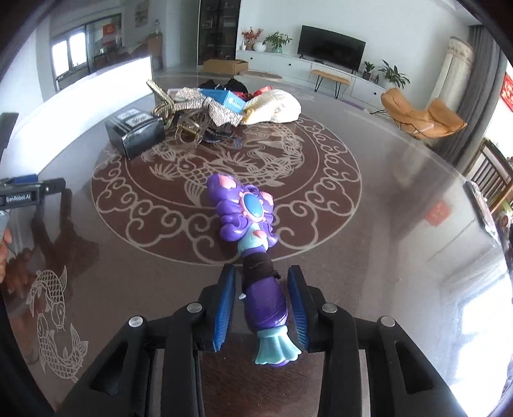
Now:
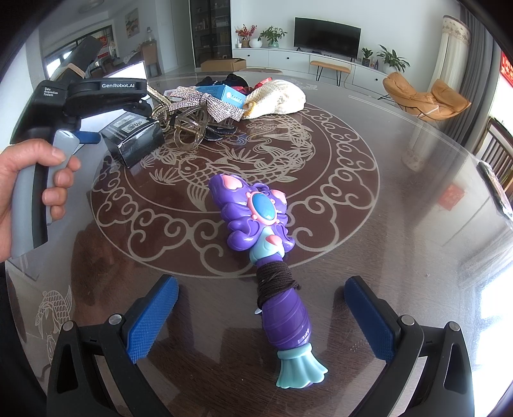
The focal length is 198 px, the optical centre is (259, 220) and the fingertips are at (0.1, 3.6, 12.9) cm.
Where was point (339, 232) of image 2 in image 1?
[318, 234]
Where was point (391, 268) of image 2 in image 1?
[367, 271]
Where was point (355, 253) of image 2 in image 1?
[331, 254]
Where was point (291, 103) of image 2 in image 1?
[287, 113]
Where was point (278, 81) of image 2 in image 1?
[276, 91]
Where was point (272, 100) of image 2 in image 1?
[269, 109]
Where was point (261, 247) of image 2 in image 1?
[248, 239]
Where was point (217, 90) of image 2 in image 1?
[220, 95]
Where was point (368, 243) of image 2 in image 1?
[344, 246]
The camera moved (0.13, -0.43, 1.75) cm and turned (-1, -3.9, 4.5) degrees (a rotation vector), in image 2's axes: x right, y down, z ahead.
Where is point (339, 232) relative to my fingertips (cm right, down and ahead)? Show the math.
Same point in image 1: (318, 234)
Lens distortion: small
Without the rotation = (318, 234) rotated by (1, 3.9, -4.5) degrees = (334, 226)
Parallax in y = 226 - 232 = -6 px, too small to triangulate
Estimated depth ≈ 13.8 cm
Right of the camera ≈ 5.9 cm
Down from the camera ≈ 0.9 cm
From the fingertips = (right, down, depth) - fingertips = (5.9, 0.9, 13.8) - (0.1, 3.6, 12.9) = (5.8, -2.7, 0.9) cm
Between the fingers? no
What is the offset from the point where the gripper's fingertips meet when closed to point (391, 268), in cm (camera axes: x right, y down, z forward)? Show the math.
Same point in image 1: (367, 271)
Lens distortion: too large to triangulate
Estimated depth ≈ 11.9 cm
Right of the camera ≈ 9.7 cm
Down from the camera ≈ 3.6 cm
From the fingertips = (right, down, depth) - fingertips = (9.7, 3.6, 11.9) - (0.1, 3.6, 12.9) = (9.6, 0.0, -1.0) cm
Between the fingers? no
